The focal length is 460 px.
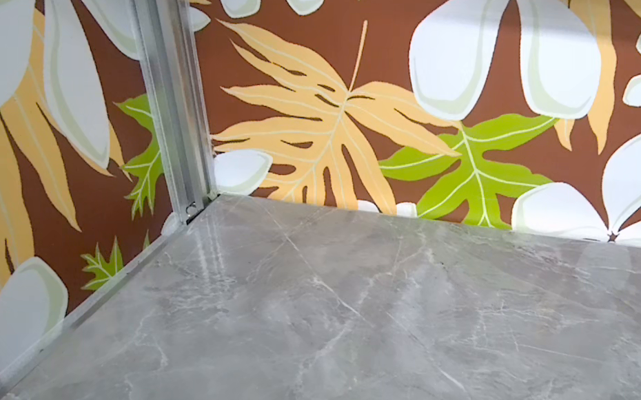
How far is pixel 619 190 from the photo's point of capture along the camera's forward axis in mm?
449

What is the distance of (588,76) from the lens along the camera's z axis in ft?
1.390

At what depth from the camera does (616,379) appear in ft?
0.891

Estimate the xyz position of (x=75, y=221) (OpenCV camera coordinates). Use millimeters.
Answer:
(-194, 22, 446)

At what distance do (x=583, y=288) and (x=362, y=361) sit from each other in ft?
0.698

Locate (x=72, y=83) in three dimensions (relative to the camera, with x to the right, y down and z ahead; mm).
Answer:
(-183, -79, 438)

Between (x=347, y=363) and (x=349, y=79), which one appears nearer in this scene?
(x=347, y=363)

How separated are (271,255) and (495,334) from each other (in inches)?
8.14

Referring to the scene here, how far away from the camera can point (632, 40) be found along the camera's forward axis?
15.76 inches

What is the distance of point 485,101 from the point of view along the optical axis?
18.27 inches

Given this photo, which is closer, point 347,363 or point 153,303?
point 347,363

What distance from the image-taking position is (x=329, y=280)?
395 mm

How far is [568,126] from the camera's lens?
0.445 metres

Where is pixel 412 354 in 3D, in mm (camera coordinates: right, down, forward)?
(64, 101, 310)

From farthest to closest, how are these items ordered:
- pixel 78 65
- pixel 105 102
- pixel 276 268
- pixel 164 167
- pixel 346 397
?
pixel 164 167 → pixel 105 102 → pixel 78 65 → pixel 276 268 → pixel 346 397

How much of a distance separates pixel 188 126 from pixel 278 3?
14.8 cm

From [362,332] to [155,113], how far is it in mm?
319

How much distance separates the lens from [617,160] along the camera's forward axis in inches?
17.31

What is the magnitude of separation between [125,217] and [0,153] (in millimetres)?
130

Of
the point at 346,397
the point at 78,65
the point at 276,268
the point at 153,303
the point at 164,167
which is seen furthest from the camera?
the point at 164,167

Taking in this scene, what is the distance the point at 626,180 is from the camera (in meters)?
0.443

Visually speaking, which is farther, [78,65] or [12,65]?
[78,65]

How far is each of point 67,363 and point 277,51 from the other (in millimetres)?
321
